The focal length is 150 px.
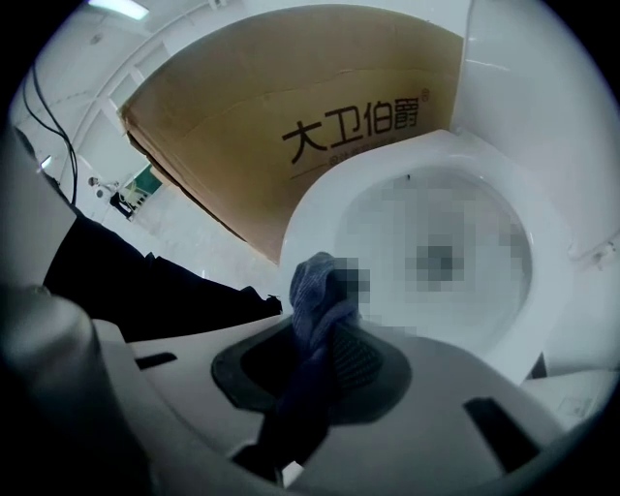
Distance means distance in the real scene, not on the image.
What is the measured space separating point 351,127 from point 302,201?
22.7cm

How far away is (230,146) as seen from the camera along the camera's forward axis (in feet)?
0.72

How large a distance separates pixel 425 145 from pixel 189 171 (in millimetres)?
447

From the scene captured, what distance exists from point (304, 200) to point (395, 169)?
5.98 inches

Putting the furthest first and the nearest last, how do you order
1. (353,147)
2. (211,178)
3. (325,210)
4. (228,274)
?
1. (228,274)
2. (353,147)
3. (211,178)
4. (325,210)

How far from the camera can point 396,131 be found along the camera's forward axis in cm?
28.7

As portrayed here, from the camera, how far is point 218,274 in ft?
2.28

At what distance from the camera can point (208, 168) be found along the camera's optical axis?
0.23 m

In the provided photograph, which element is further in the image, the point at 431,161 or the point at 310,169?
the point at 310,169

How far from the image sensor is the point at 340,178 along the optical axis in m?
0.20

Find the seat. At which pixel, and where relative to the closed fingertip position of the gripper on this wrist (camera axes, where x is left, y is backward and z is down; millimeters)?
(330, 198), offset (-30, -83, -116)

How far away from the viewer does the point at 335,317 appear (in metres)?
0.09

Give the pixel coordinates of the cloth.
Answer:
(318, 287)

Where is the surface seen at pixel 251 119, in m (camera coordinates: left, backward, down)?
(0.107, -0.197, -0.217)

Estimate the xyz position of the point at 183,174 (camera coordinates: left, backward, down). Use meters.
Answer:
(0.255, -0.217, -0.139)

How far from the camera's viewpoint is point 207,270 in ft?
2.38

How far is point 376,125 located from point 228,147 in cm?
32.0

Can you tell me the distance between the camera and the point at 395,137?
300 mm

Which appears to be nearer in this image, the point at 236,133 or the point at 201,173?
the point at 236,133
